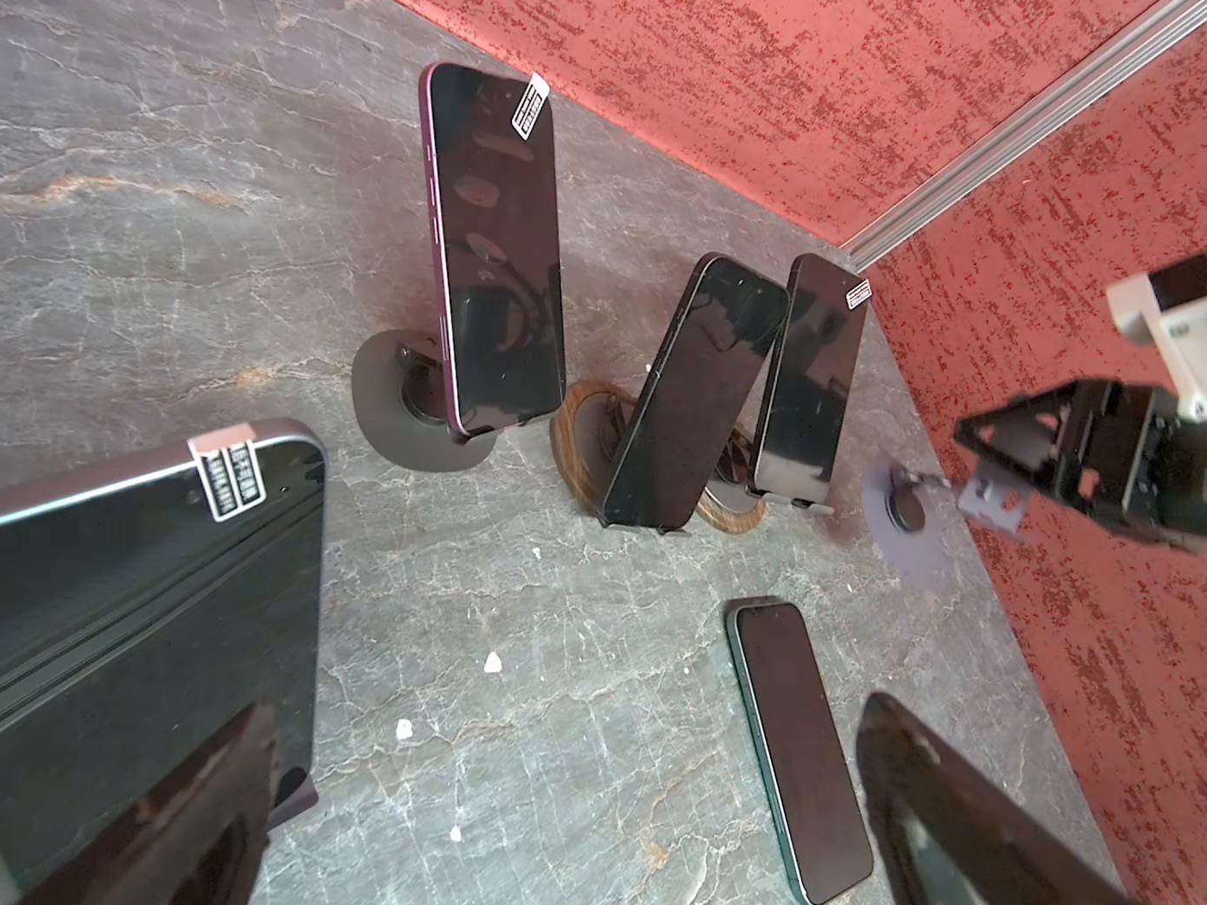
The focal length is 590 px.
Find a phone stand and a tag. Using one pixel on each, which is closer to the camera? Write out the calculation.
Phone stand: pixel (399, 417), depth: about 30.6 cm
Tag: pixel (226, 460), depth: about 11.6 cm
Compare the depths: 11.6 < 30.6
Answer: tag
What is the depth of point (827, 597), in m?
0.447
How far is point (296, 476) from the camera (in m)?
0.131
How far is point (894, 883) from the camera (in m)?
0.086
